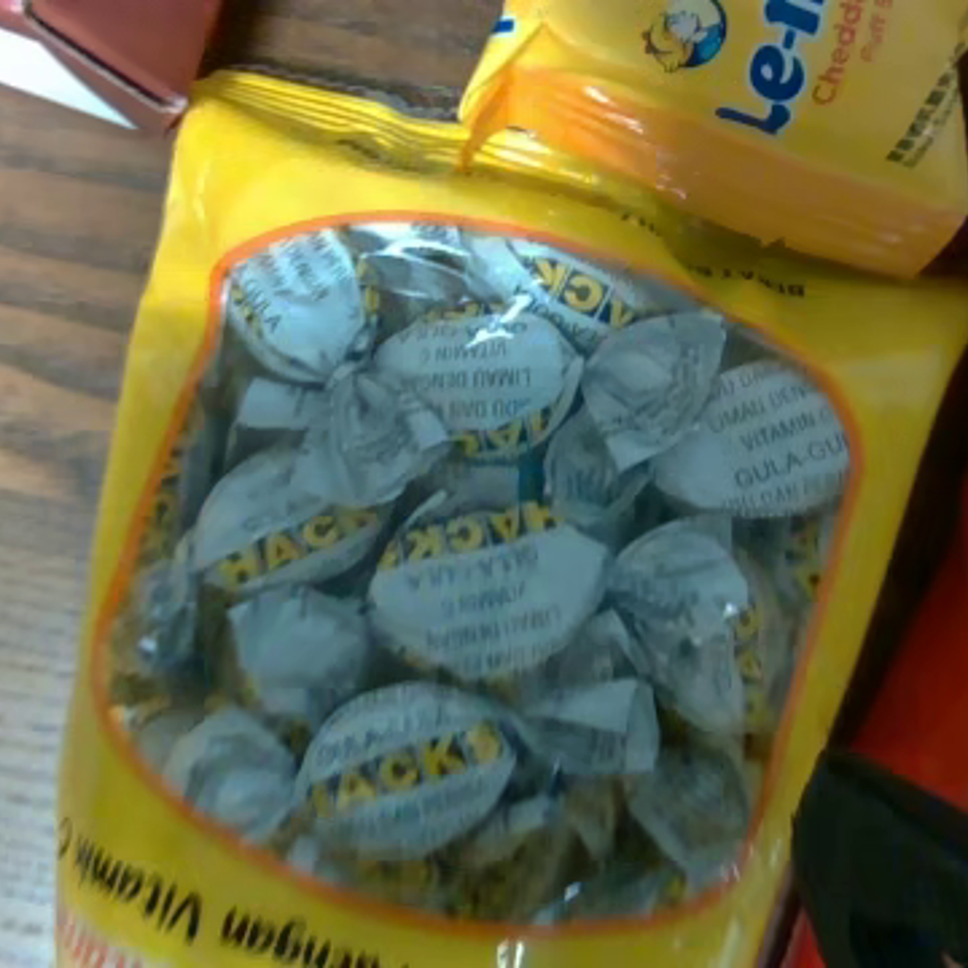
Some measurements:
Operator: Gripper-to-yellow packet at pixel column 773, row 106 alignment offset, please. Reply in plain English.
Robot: Needs 4.7 cm to the right and 6.7 cm up to point at the yellow packet at pixel column 773, row 106.
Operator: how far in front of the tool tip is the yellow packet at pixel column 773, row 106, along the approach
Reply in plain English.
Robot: 4.2 cm along the approach axis.
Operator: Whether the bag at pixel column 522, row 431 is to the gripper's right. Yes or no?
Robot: yes
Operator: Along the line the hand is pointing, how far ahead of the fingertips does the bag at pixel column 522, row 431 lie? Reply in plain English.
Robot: Around 2.5 cm to go.
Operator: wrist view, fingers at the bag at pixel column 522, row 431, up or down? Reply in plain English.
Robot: Shift up, then it points at the bag at pixel column 522, row 431.
